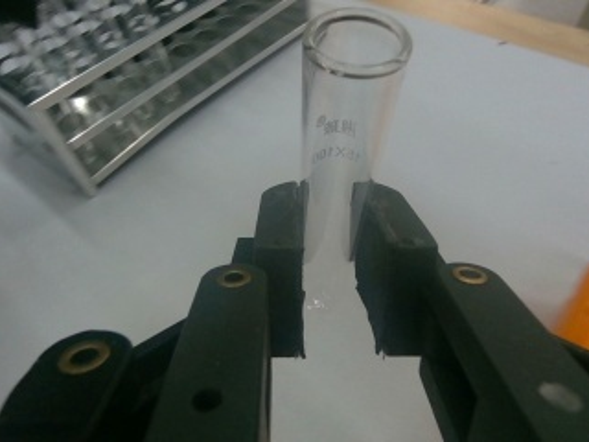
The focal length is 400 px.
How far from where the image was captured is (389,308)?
0.257ft

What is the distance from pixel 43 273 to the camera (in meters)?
0.229

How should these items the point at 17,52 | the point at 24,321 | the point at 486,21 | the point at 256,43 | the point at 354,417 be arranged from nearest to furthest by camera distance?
the point at 354,417 < the point at 24,321 < the point at 17,52 < the point at 256,43 < the point at 486,21

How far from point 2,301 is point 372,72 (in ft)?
0.793

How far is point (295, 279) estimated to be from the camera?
0.251 feet

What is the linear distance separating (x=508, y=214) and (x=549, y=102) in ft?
0.387

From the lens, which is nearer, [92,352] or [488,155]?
[92,352]

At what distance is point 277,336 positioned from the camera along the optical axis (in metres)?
0.079

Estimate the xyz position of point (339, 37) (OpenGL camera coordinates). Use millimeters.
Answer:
(8, 31, -68)

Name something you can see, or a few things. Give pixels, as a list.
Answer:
- clear glass test tube [350,111]

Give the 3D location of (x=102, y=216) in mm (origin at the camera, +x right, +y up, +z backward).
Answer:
(-120, 3, -251)

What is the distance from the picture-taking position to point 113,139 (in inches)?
10.14

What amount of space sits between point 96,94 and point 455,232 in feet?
0.732

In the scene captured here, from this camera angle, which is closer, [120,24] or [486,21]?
[120,24]

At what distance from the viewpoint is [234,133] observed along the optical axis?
11.42 inches

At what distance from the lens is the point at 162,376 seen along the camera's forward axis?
67mm

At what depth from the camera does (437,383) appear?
73mm

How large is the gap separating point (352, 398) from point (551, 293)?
0.115 metres
